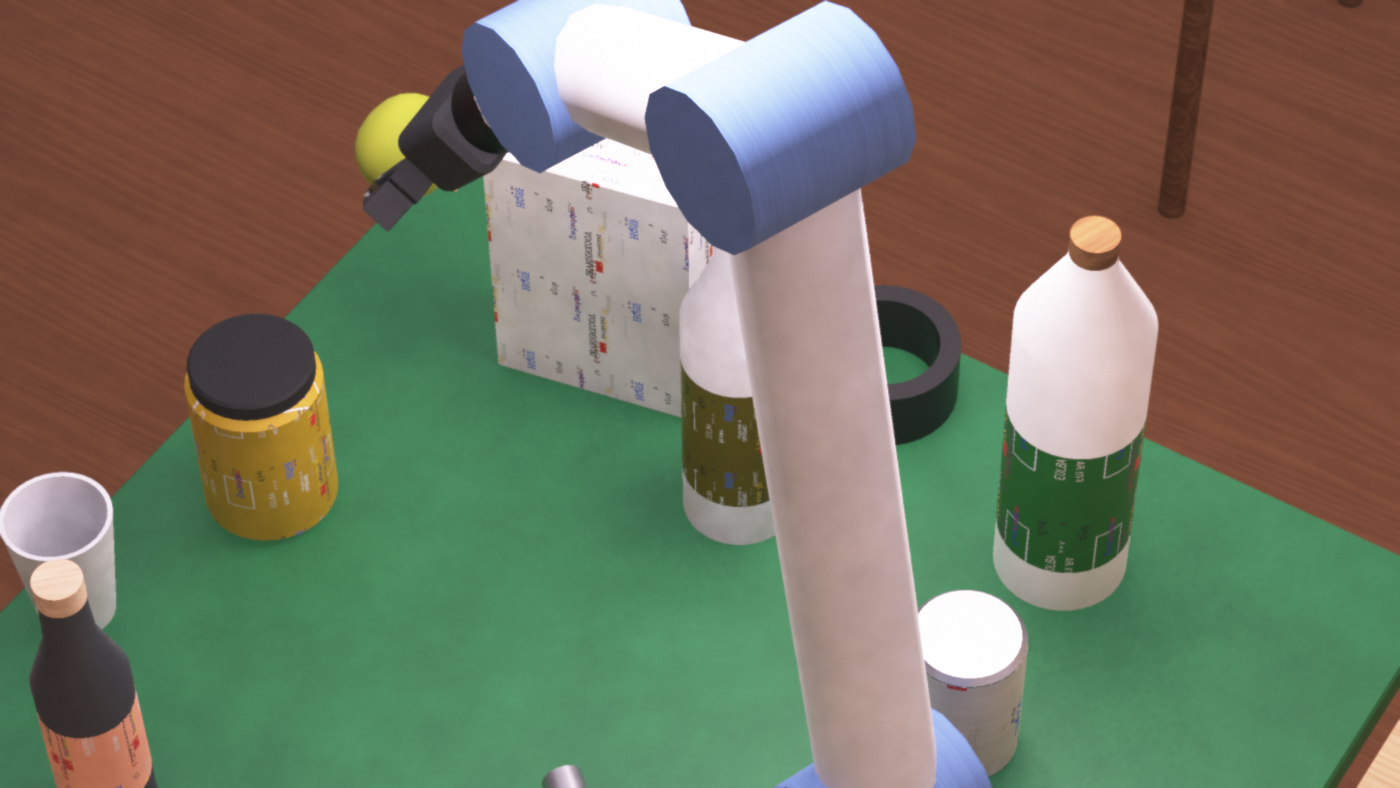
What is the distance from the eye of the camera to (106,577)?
223.5 centimetres

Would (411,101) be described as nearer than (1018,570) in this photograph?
Yes

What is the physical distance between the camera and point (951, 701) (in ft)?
6.95

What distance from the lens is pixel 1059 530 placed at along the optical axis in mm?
2211

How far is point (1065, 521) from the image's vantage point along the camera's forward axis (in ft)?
7.23

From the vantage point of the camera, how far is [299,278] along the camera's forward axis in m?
3.49

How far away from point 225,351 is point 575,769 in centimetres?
35.5

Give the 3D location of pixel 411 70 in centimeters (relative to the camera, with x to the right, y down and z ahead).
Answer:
(-30.6, -34.3, 368.7)

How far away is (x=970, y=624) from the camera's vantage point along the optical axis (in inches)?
83.83

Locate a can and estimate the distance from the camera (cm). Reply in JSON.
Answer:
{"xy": [976, 669], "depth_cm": 210.7}

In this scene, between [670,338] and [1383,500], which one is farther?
[1383,500]

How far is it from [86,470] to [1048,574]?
1357mm

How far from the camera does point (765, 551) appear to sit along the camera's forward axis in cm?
230.7

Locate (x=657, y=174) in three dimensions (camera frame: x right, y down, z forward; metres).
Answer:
(-0.027, -0.141, 2.243)

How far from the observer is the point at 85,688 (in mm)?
2049

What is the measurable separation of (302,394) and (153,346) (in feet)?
4.06

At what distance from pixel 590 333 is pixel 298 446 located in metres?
0.22

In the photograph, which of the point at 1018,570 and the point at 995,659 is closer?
the point at 995,659
